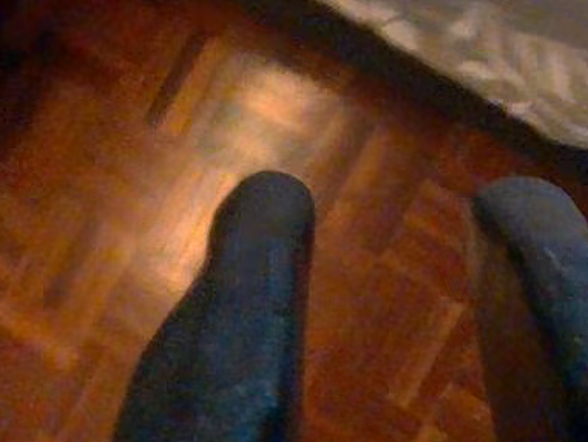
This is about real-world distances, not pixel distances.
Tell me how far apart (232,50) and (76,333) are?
38.8cm

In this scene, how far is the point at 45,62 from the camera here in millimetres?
816

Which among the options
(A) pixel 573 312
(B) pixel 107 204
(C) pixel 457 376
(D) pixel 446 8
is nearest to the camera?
(A) pixel 573 312

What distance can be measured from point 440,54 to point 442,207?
0.945ft

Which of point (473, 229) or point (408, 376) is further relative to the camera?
point (408, 376)

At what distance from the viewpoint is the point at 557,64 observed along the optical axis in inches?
12.48

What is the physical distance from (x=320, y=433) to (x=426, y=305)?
18.5cm

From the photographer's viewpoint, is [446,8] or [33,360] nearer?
[446,8]

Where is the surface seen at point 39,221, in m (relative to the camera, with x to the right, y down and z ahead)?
(-0.315, -0.001, 0.795)

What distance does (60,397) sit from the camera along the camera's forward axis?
30.88 inches

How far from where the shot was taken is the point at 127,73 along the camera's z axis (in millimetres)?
779

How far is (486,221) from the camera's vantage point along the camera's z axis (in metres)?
0.092

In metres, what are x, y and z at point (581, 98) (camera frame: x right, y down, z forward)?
(0.157, -0.067, 0.325)

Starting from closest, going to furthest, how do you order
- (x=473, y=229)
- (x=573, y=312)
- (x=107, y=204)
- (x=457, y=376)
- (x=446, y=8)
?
(x=573, y=312), (x=473, y=229), (x=446, y=8), (x=457, y=376), (x=107, y=204)

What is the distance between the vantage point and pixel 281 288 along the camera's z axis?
0.071 m

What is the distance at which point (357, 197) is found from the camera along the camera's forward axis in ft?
2.277

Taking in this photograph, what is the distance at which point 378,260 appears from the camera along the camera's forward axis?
2.261ft

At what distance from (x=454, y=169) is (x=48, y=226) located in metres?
0.497

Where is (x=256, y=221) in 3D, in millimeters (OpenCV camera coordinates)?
(-5, 0, 85)

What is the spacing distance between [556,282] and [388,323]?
24.90 inches

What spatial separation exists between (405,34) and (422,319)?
358mm

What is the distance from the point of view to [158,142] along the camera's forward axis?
0.760 m

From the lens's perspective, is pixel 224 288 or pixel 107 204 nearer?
pixel 224 288
